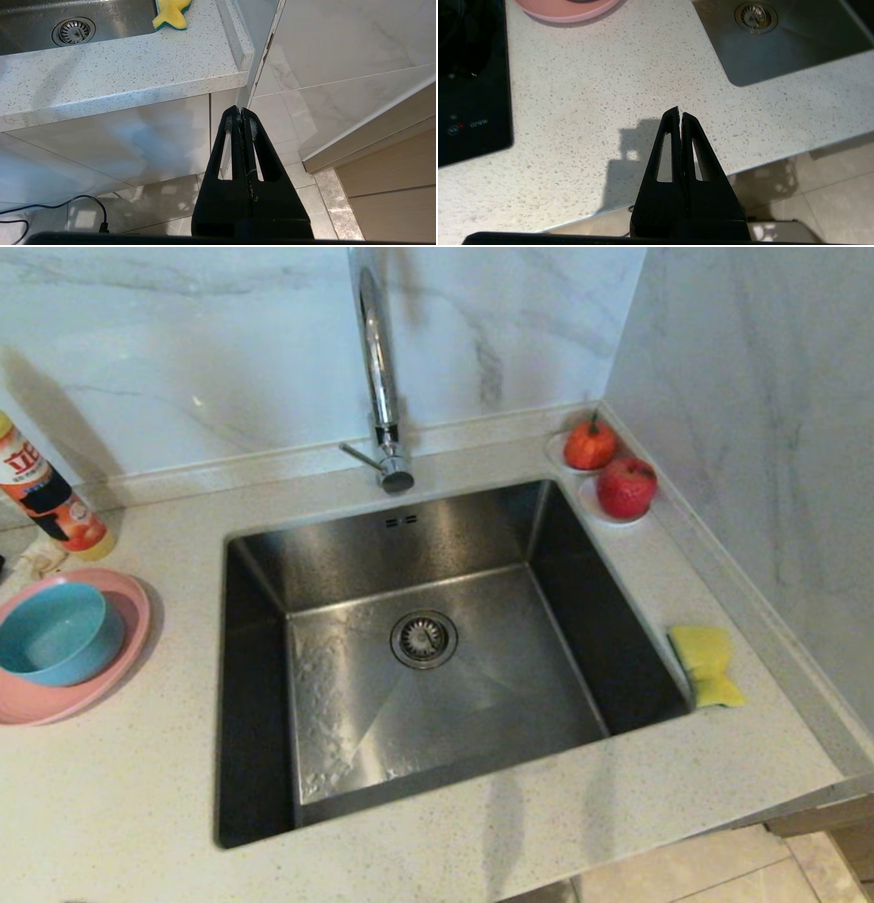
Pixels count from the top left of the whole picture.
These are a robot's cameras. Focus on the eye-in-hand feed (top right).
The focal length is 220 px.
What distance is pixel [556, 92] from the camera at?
29.9 centimetres

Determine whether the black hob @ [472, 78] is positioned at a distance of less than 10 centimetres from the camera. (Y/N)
N

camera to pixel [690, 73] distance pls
30.2 centimetres

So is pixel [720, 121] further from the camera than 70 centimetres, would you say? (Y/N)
N

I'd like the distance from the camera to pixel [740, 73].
30.3 centimetres

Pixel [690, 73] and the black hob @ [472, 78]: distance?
30.1 centimetres

